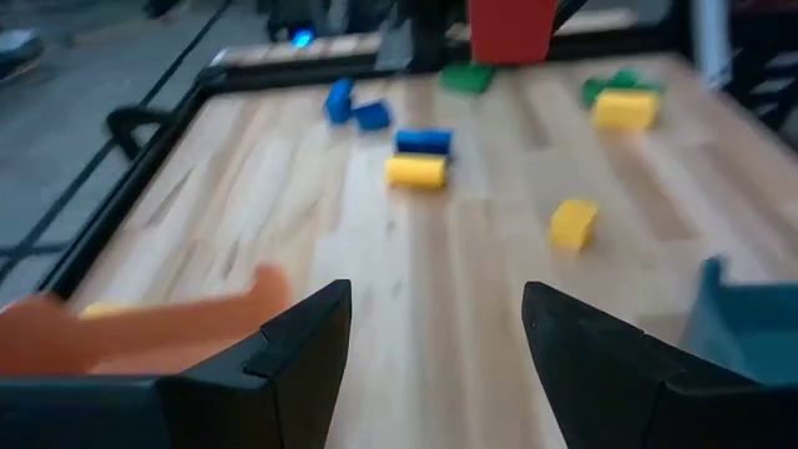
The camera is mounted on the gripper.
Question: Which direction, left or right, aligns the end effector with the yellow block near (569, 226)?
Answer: Right.

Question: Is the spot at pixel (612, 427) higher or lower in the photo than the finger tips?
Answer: Lower.

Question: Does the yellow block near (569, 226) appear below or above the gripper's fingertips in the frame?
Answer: Above.

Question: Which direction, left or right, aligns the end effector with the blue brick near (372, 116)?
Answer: Left.

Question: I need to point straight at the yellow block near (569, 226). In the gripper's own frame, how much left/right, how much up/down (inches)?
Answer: Right 5.3 inches, down 2.5 inches.

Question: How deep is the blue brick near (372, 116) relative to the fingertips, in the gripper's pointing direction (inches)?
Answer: 17.5 inches.

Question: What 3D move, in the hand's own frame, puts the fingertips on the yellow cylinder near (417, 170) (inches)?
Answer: Right 0.1 inches, down 1.3 inches, forward 12.8 inches.

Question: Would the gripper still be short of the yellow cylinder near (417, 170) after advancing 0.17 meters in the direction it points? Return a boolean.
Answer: True

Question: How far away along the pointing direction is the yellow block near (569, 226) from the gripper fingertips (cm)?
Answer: 23.3 centimeters.

